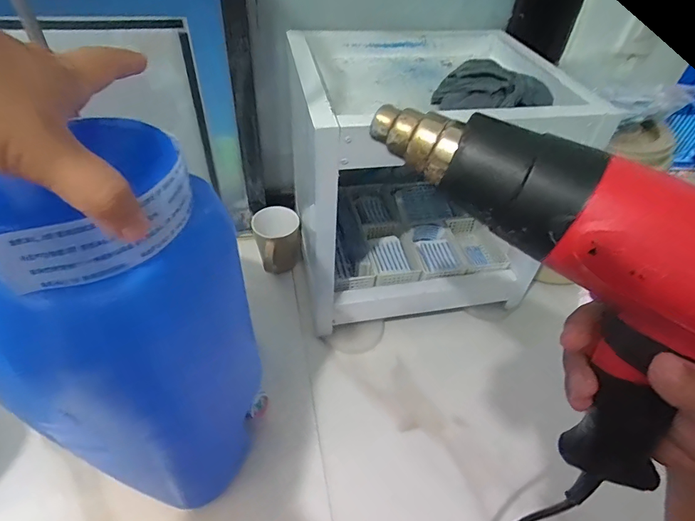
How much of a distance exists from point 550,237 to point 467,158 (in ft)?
0.194

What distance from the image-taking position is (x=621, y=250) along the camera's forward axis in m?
0.190

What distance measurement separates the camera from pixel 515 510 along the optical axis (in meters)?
0.513

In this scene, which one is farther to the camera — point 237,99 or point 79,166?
point 237,99

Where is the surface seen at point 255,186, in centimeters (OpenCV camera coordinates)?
(-16.7, -13.5, 73.9)

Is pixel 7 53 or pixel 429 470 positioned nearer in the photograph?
pixel 7 53

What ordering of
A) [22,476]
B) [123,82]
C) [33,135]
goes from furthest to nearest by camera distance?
[123,82]
[22,476]
[33,135]

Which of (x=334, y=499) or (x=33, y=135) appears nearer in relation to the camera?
(x=33, y=135)

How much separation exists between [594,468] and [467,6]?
0.703 meters

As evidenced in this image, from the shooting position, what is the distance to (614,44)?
700 mm

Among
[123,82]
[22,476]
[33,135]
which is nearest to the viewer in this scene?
[33,135]

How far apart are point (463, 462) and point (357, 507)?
0.514 feet

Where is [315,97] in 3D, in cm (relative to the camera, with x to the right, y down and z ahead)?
(-3.6, -18.1, 45.3)

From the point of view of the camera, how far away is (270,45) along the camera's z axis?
643mm

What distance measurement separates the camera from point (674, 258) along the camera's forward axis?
0.600 feet

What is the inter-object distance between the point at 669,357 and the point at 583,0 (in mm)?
668

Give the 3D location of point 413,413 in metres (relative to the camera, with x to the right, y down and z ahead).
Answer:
(0.095, 0.220, 0.585)

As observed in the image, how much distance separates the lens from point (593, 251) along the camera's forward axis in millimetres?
198

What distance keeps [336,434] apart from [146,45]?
23.37 inches

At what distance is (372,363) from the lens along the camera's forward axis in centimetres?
62.4

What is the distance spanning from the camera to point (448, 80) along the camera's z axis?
50.2 cm

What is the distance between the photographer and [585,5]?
64.8 centimetres

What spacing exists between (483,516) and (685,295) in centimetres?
44.1
